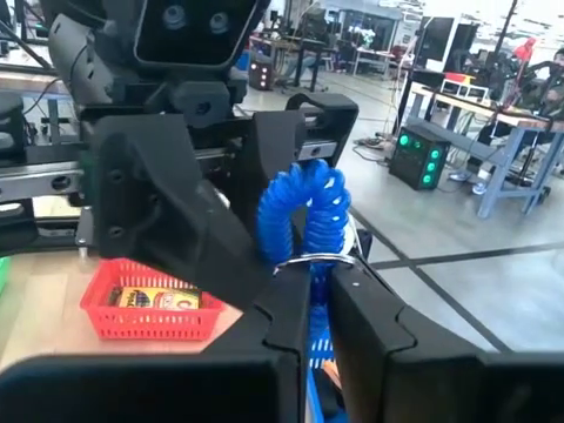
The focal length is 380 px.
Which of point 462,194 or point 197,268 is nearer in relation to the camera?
point 197,268

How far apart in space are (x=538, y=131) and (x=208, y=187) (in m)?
3.64

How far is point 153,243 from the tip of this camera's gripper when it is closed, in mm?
69

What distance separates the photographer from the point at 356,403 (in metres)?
0.08

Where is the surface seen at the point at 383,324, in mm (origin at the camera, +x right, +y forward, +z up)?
(18, 67, -20)

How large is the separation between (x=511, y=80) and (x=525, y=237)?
1393mm

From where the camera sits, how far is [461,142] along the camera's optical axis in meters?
3.44

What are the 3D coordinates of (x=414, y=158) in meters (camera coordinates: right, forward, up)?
(1.243, 3.557, 0.503)

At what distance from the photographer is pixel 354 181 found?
138.47 inches

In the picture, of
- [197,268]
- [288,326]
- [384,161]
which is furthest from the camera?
[384,161]

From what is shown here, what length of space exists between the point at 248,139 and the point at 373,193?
327.0cm

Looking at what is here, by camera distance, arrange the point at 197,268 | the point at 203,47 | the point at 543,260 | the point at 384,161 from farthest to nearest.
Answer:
the point at 384,161 > the point at 543,260 > the point at 203,47 > the point at 197,268

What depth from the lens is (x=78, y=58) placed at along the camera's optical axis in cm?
18.2

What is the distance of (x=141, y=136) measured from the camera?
123 millimetres

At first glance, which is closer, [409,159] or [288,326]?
[288,326]

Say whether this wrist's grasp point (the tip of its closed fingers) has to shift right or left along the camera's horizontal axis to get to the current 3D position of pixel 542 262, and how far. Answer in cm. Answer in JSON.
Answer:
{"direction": "right", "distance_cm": 181.4}

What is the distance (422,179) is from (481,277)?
1375mm

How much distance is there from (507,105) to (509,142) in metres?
0.37

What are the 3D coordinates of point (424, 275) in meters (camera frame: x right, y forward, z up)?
(0.849, 2.253, -0.380)

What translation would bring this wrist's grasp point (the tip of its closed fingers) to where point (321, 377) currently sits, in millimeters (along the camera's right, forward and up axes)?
(31, 299, -161)

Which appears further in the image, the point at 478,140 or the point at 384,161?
the point at 384,161

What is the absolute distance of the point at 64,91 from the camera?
1569mm

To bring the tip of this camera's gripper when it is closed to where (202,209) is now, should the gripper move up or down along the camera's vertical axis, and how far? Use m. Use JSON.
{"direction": "up", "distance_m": 0.018}

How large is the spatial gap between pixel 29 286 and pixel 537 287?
2.68m

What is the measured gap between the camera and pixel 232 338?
0.201ft

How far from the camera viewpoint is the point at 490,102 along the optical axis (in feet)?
10.53

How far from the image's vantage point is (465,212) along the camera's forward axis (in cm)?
324.9
